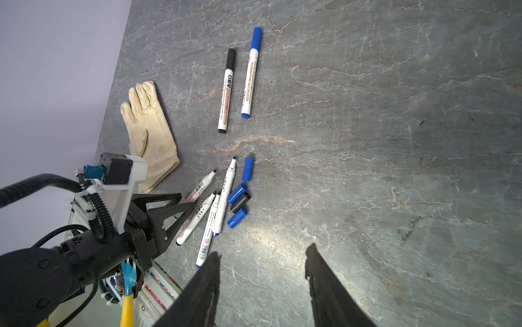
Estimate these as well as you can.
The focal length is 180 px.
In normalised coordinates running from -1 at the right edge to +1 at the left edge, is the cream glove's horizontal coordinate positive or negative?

Positive.

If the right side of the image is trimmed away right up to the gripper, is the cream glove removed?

No.

